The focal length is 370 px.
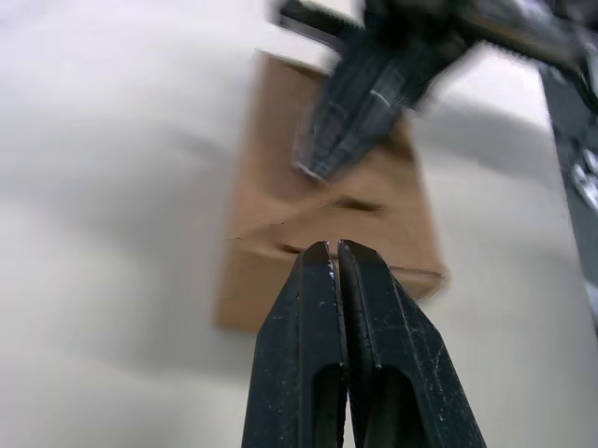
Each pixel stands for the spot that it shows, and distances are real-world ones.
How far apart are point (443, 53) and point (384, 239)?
2.73 inches

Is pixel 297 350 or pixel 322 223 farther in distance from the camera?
pixel 322 223

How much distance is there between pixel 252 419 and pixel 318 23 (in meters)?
0.154

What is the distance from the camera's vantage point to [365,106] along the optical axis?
0.121 metres

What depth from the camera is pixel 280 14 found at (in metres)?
0.156

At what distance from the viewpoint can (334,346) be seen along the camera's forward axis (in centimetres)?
5.9

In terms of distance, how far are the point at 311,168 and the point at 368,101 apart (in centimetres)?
2.9

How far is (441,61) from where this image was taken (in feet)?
0.427

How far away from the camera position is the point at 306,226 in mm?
114

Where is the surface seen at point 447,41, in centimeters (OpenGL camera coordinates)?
(5.1, 6.3, -12.6)

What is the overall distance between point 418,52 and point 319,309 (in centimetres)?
10.3

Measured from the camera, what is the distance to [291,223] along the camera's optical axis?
0.111 meters

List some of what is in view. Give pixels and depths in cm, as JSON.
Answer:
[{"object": "box", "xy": [271, 234], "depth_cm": 10.6}]

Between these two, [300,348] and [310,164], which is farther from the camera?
[310,164]

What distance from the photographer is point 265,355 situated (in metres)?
0.062

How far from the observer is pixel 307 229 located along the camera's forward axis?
113 millimetres

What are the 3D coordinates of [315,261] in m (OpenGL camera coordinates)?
(0.003, -0.008, -0.079)
